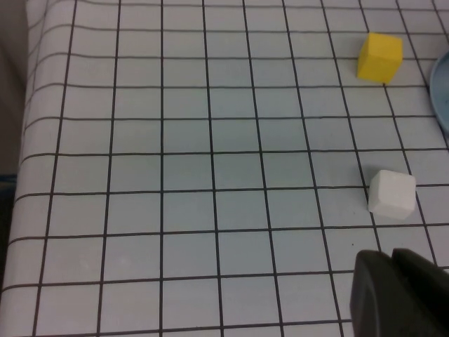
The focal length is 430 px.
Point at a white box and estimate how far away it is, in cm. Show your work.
Pixel: (391, 199)
Edge pixels: (388, 216), (397, 172)
Size in pixels = sqrt((397 - 388)**2 + (216 - 172)**2) = 45 px
Real size ~ 4.2 cm
Depth = focal length * real size / size in pixels = 430 * 4.2 / 45 = 40.1 cm
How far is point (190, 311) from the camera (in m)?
0.36
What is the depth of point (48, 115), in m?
0.43
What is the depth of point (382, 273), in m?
0.10
